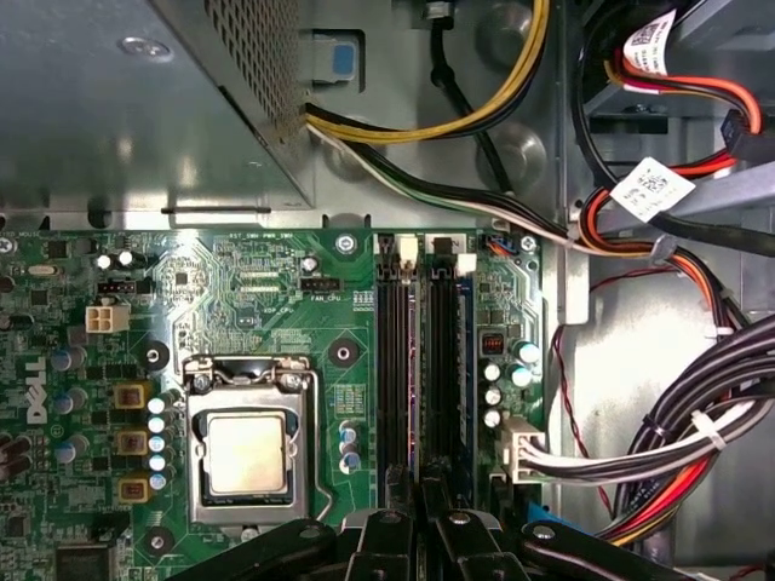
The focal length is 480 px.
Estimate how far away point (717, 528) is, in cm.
21.9
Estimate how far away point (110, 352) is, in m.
0.189
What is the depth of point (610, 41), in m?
0.154
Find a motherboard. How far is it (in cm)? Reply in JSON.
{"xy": [211, 387], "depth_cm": 18.8}
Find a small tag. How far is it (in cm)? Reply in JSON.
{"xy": [652, 188], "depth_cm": 12.0}
